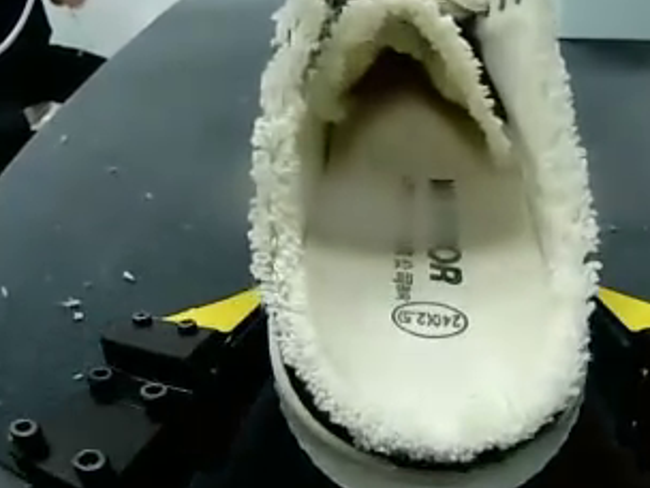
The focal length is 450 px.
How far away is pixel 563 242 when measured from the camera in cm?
8.7

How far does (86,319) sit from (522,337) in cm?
13.5

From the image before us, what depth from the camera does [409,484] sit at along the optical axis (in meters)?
0.080

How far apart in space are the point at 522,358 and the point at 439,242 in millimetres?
44

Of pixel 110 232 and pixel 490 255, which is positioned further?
pixel 110 232

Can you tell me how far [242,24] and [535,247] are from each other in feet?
1.223

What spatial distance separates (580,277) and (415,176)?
2.64 inches

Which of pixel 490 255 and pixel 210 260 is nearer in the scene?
pixel 490 255

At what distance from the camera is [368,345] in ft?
0.316

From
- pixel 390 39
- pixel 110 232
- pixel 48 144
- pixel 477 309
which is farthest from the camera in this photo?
pixel 48 144

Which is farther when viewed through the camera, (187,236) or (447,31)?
(187,236)

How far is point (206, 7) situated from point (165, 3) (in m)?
1.125

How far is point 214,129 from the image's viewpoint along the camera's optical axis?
0.764 feet

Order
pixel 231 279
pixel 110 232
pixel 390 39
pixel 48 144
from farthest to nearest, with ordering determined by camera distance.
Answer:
pixel 48 144, pixel 110 232, pixel 231 279, pixel 390 39

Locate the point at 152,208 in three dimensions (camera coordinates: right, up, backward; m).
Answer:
(-0.074, 0.011, -0.185)

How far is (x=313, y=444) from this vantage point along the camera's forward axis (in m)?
0.090

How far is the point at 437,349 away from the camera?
9.4 cm

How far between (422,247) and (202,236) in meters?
0.088

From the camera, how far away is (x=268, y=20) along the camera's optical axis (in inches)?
15.56

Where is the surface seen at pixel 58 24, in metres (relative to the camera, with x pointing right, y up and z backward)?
(-1.114, 0.747, -1.416)

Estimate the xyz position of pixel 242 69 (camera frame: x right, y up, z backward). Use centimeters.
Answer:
(-6.1, 11.7, -29.6)

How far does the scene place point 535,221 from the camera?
0.105 meters

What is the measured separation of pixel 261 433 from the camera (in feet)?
0.370
